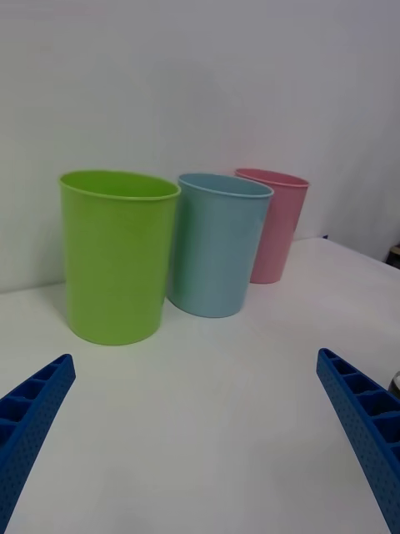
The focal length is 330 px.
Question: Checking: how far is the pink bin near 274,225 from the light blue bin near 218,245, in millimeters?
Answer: My estimate is 177 mm.

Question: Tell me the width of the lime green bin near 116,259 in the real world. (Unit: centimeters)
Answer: I'd put it at 13.6 cm.

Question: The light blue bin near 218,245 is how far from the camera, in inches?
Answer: Around 19.6 in.

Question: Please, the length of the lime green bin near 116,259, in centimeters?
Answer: My estimate is 25.7 cm.

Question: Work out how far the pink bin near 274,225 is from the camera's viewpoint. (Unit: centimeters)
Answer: Its depth is about 62.4 cm.

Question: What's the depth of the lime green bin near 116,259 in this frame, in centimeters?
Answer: About 40.1 cm from the camera.

